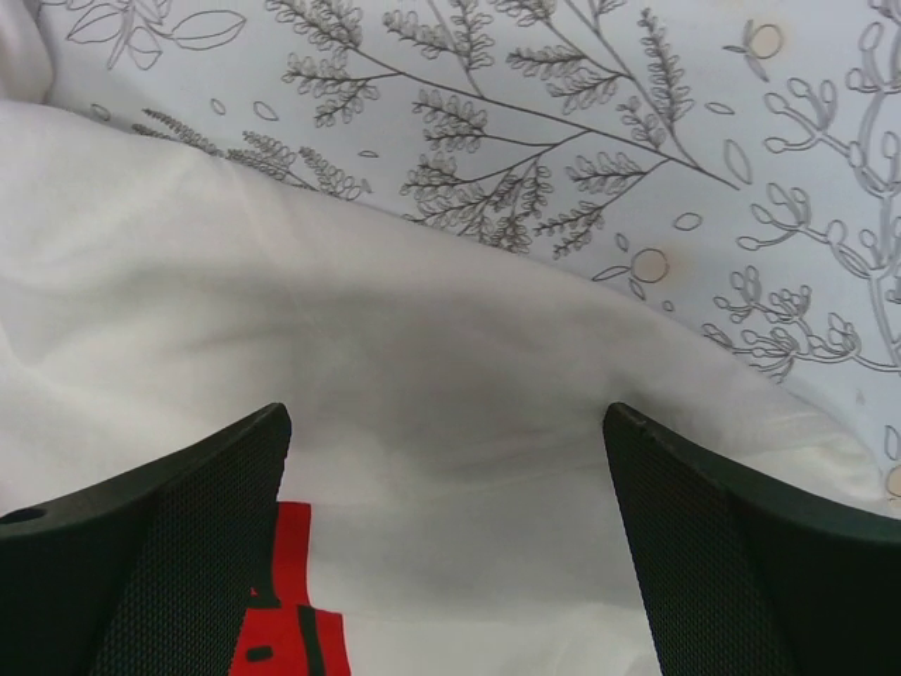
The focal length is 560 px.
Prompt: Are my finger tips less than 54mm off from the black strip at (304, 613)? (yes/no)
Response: No.

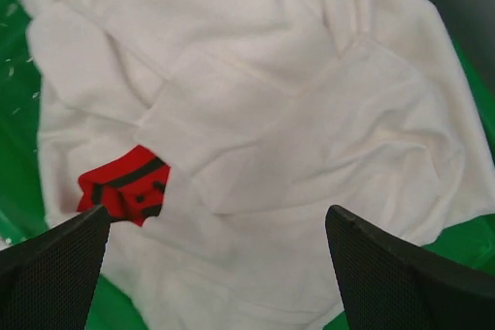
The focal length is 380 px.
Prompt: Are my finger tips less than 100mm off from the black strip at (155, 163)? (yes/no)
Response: Yes.

